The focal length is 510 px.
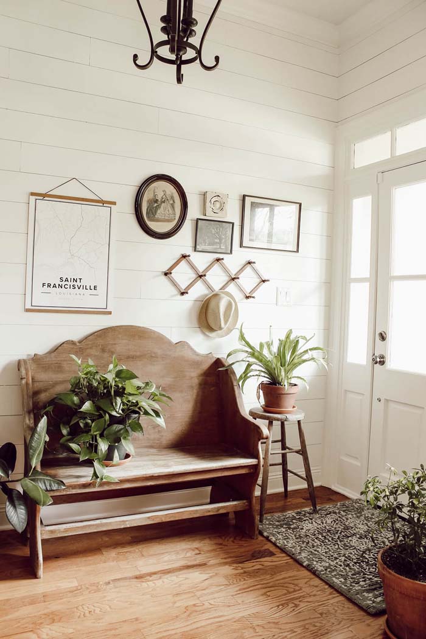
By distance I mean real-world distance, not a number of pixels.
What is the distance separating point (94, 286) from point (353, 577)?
196 cm

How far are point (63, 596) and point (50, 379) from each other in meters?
1.04

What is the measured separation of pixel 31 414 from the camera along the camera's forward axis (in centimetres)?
249

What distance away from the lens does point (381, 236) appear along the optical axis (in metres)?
3.24

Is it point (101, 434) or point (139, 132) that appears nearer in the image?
point (101, 434)

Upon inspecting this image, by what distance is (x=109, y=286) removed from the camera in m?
2.91

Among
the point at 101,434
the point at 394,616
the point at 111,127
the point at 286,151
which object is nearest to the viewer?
the point at 394,616

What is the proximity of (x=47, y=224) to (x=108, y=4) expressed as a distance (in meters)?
1.29

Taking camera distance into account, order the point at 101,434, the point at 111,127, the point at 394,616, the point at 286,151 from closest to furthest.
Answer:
the point at 394,616 → the point at 101,434 → the point at 111,127 → the point at 286,151

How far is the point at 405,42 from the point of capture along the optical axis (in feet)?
10.1

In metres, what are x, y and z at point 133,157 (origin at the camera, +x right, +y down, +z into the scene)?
(-0.46, -0.93, 2.96)

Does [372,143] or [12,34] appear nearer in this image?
[12,34]

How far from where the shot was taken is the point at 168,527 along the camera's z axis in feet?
9.34

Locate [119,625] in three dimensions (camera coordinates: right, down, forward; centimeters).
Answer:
(-36, 118, 198)

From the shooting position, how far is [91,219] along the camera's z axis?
2.86m

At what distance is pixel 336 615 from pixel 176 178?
240 cm

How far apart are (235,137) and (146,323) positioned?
1315 millimetres

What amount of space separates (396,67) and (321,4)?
0.65 meters

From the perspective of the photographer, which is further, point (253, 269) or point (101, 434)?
point (253, 269)

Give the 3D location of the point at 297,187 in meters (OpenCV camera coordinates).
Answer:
(0.57, -0.90, 3.49)

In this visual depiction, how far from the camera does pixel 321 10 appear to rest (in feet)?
11.0

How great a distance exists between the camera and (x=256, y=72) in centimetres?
332

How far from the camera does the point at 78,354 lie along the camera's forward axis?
2.79m
